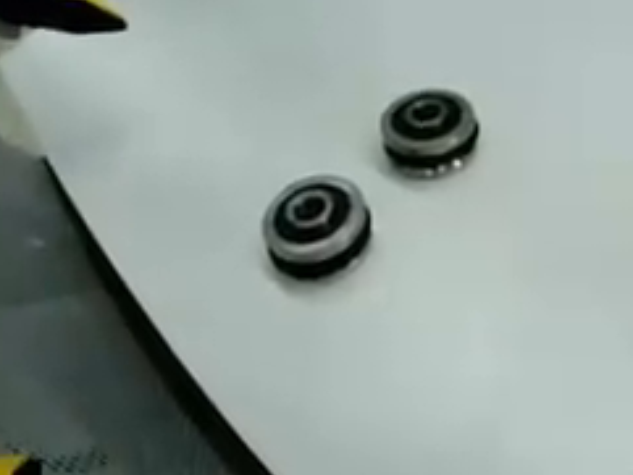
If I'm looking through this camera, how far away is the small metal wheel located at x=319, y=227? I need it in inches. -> Somewhere near 8.3 inches.
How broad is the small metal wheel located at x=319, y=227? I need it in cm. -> I'd put it at 4.2 centimeters.
